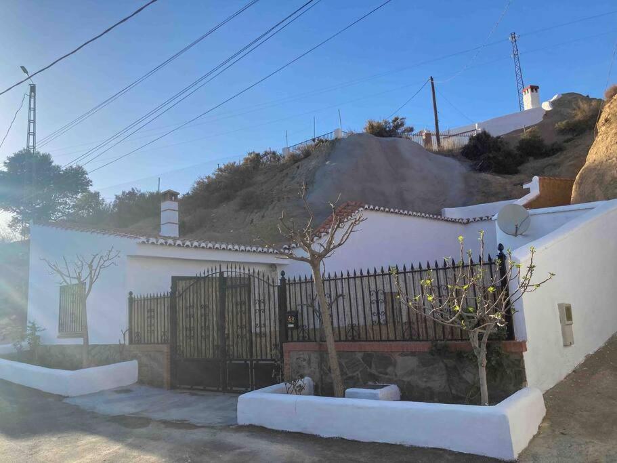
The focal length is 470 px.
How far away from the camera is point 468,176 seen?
2781cm

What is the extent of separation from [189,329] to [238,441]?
13.8 ft

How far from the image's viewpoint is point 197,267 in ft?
39.4

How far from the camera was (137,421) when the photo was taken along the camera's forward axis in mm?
6855

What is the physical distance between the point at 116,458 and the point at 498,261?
4.78 metres

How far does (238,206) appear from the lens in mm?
28422

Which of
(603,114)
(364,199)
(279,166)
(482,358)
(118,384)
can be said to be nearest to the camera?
(482,358)

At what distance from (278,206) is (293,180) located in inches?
112

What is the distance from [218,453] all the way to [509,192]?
22684 millimetres

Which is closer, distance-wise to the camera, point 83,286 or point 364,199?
point 83,286

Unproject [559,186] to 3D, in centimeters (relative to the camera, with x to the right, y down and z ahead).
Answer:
(873, -156, 1630)

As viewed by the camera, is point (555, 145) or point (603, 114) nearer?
point (603, 114)

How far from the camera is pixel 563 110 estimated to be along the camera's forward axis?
1391 inches

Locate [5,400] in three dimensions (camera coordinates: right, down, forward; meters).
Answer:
(-5.67, 3.17, 8.76)

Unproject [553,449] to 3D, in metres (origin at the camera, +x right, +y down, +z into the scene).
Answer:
(2.37, 2.10, 4.53)

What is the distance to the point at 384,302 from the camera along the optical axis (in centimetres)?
675

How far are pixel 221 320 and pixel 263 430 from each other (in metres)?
2.94

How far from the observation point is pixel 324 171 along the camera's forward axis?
87.7 ft

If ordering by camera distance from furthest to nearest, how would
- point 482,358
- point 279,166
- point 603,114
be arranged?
point 279,166 > point 603,114 > point 482,358

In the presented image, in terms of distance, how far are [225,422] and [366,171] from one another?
22.1 metres

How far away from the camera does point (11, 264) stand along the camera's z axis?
26.7m

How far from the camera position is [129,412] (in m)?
7.50
